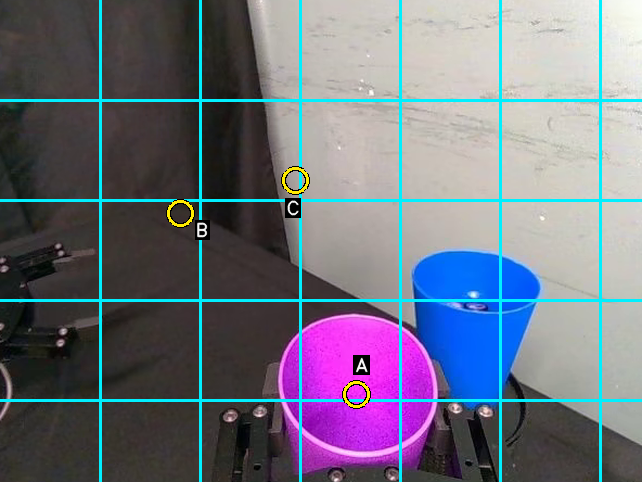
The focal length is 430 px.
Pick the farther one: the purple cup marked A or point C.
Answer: point C
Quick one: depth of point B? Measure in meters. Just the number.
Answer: 0.762
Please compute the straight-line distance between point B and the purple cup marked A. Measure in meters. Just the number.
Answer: 0.657
